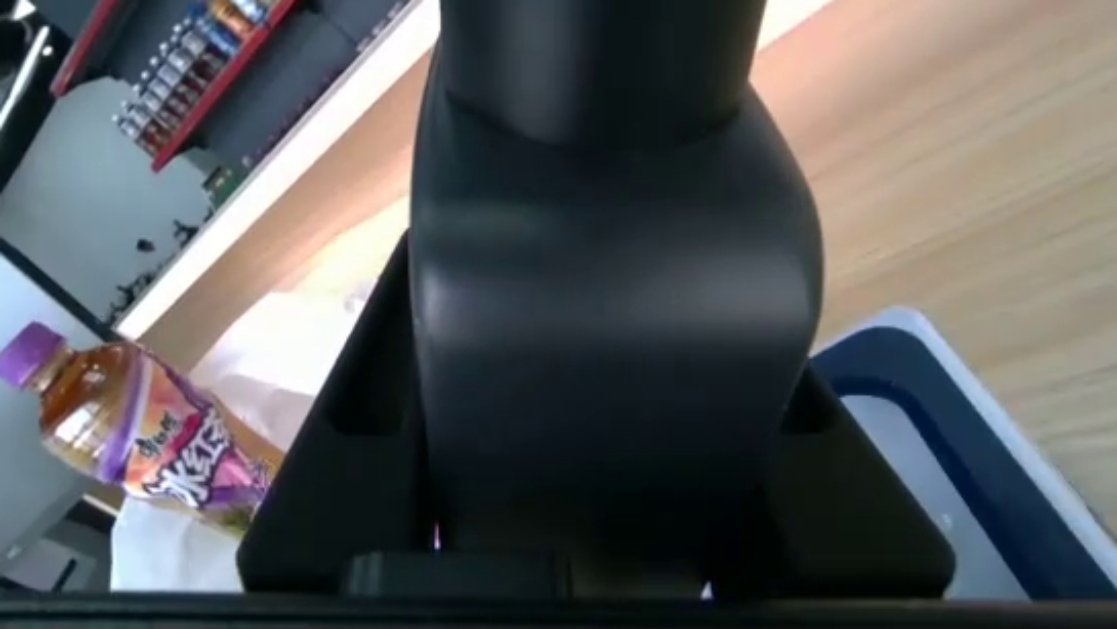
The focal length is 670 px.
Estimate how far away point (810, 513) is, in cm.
7.0
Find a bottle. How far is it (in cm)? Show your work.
Position in the image: (138, 431)
Edge pixels: (102, 479), (160, 364)
Apparent size = √((160 - 102)² + (479 - 364)²) = 129 px
Physical size ≈ 5.6 cm
Distance = focal length × physical size / apparent size = 670 × 5.6 / 129 = 29.1 cm
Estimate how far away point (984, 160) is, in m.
0.231
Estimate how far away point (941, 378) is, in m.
0.130
